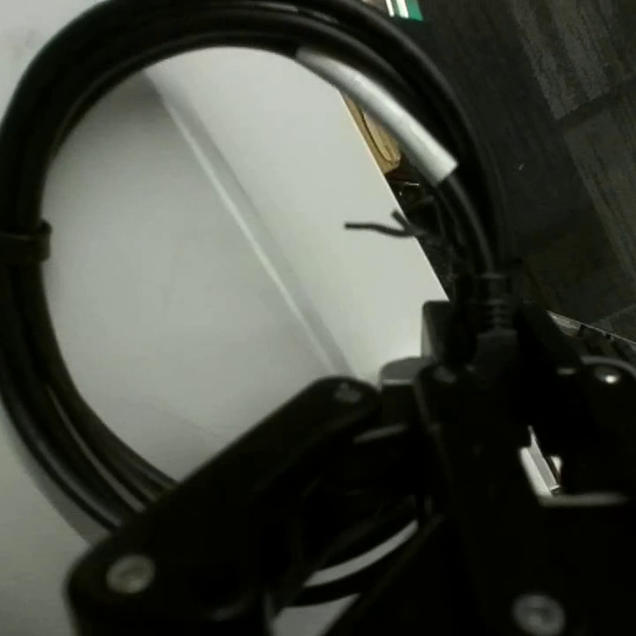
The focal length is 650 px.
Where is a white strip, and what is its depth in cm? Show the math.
Location: (430, 157)
Endpoints: (313, 49), (449, 174)
Apparent size = √((449 - 313)² + (174 - 49)²) = 185 px
Physical size ≈ 4.1 cm
Distance = focal length · physical size / apparent size = 650 · 4.1 / 185 = 14.4 cm
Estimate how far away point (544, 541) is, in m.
0.07
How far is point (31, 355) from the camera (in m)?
0.19
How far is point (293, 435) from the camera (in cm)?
10.6
